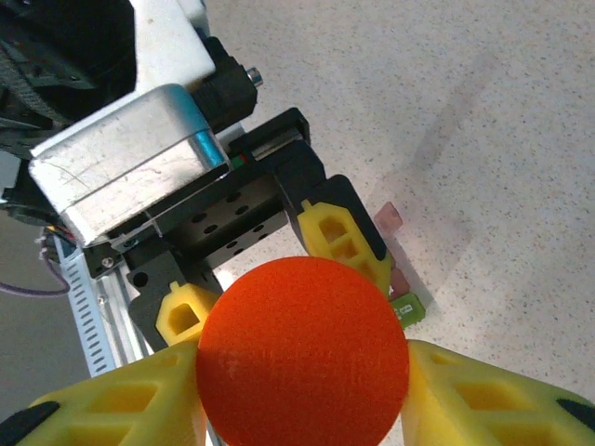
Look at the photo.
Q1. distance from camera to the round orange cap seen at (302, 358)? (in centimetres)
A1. 8.1 centimetres

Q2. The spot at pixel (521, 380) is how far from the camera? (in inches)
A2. 2.7 inches

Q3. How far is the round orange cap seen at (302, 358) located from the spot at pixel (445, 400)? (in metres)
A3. 0.030 metres

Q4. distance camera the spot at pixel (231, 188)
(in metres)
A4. 0.146 metres

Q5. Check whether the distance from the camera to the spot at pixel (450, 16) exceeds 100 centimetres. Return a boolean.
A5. false

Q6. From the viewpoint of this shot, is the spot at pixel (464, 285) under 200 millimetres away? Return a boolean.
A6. false

